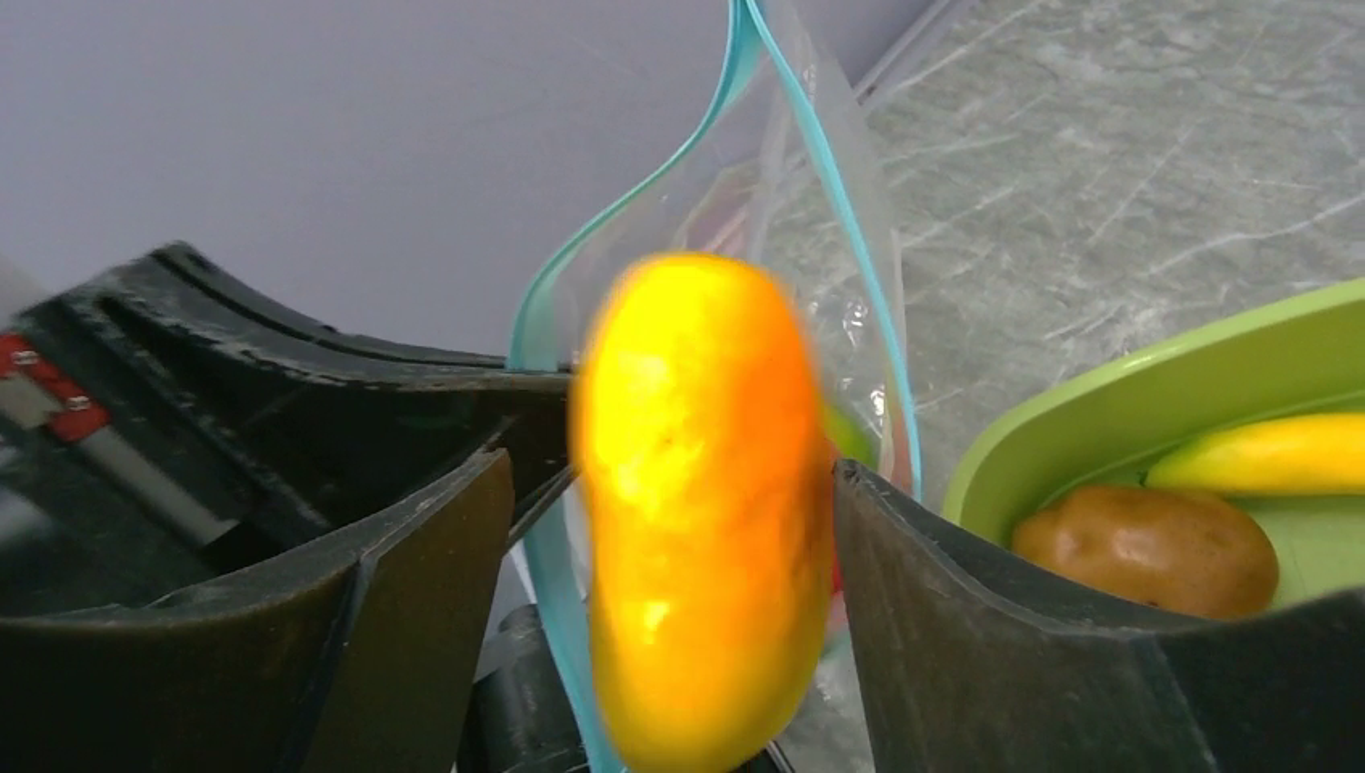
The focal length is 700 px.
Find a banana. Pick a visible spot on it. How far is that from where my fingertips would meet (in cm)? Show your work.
Where the fingertips would meet: pixel (668, 471), depth ≈ 14.9 cm
Banana: pixel (1270, 454), depth ≈ 27.2 cm
Ahead = object depth − fingertip depth = 27.2 − 14.9 = 12.3 cm
Right of the fingertips ≈ 23.2 cm
Down from the fingertips ≈ 1.0 cm
Total distance = √(ahead² + right² + down²) = √(12.3² + 23.2² + 1.0²) = 26.3 cm
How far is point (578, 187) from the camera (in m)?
0.496
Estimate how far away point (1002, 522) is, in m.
0.302
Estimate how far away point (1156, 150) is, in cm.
37.7
